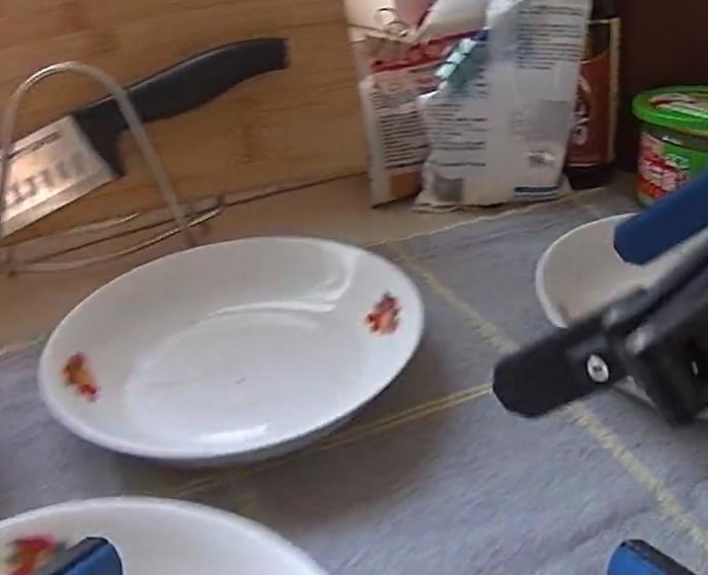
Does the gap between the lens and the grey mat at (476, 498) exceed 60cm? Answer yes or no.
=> no
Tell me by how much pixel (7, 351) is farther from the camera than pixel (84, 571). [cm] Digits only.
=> 29.3
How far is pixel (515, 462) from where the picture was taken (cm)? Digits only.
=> 29.8
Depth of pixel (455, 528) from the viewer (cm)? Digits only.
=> 26.9
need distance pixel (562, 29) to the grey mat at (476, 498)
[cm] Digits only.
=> 33.8
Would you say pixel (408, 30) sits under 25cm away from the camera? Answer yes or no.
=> no
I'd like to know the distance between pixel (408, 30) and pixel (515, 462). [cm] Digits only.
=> 35.9
